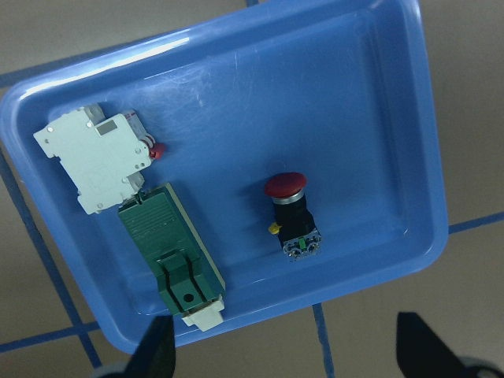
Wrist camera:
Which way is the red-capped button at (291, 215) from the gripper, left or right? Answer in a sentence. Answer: With respect to the fingers, the red-capped button at (291, 215) is located on the right.
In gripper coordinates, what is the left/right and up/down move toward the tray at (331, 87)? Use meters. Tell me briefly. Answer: Shift 0.053 meters to the right and 0.128 meters up.
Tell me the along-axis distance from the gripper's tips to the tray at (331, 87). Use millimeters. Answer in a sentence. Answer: The gripper's remaining advance to be level with the tray at (331, 87) is 173 millimeters.
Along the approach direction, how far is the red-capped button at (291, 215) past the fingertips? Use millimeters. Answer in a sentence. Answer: The approach depth from the fingertips to the red-capped button at (291, 215) is about 159 millimeters.
